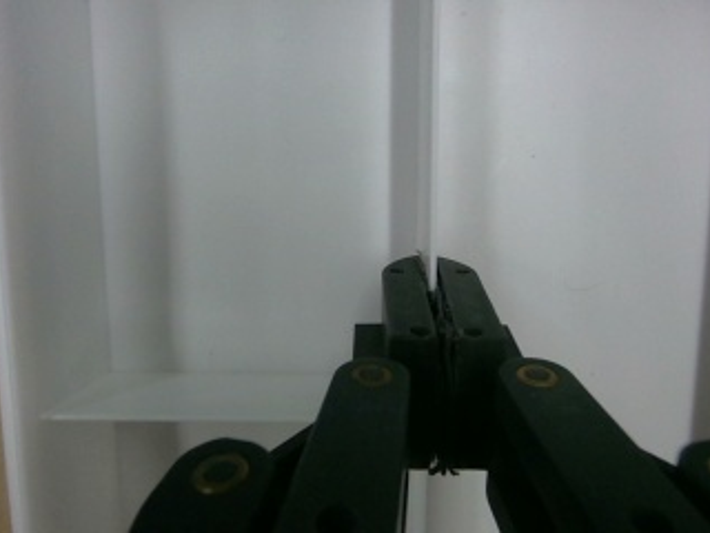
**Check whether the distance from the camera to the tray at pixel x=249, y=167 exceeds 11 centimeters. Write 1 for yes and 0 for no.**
1

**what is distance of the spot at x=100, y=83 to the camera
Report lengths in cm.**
20 centimeters

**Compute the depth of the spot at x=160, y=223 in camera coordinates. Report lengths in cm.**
20 centimeters

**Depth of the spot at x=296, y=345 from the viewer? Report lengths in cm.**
20 centimeters

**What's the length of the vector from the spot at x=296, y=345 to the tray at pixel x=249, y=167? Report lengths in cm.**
7 centimeters

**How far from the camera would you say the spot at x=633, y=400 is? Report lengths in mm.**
195 millimeters

